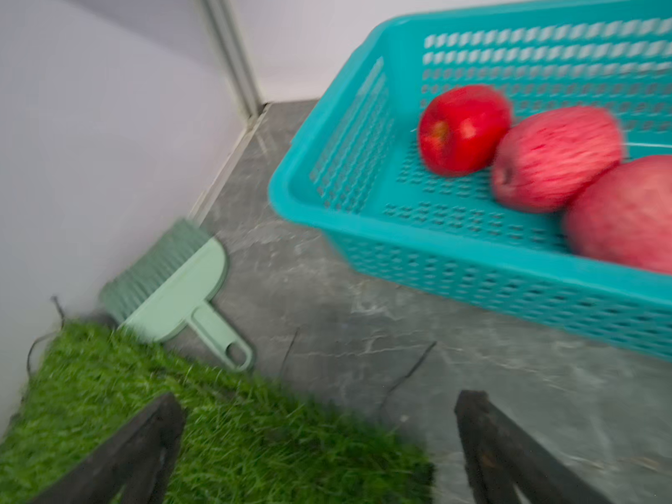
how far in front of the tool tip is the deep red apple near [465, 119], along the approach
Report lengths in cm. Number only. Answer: 19.8
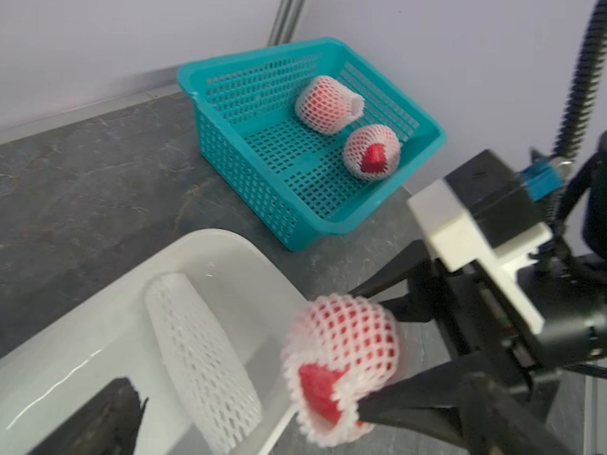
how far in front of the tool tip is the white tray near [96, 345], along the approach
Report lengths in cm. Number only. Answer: 14.1
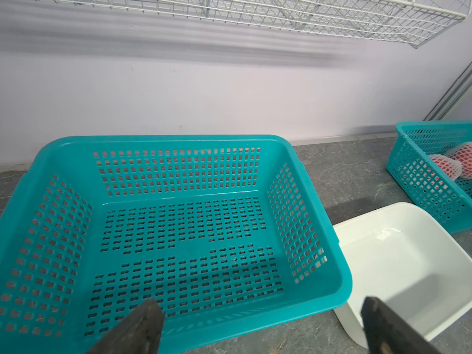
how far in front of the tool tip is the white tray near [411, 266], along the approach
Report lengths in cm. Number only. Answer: 22.8
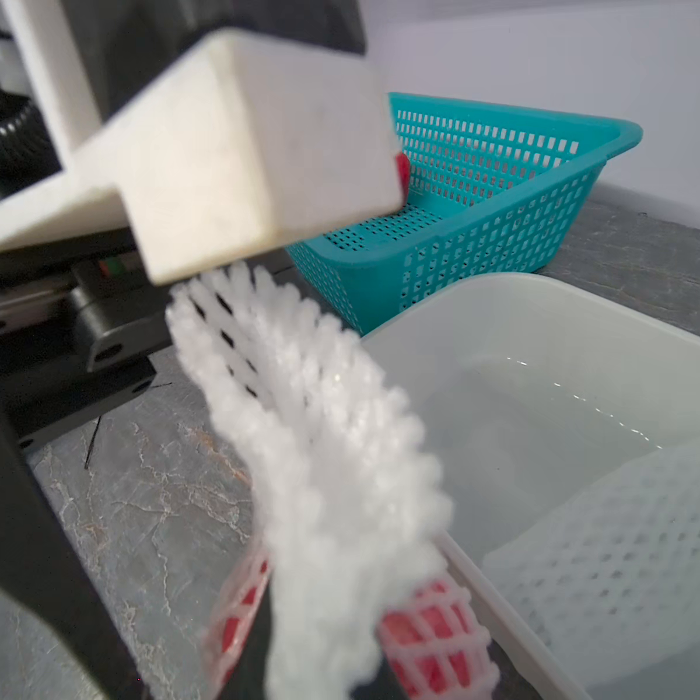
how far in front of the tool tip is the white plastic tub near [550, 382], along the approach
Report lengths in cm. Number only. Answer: 15.5
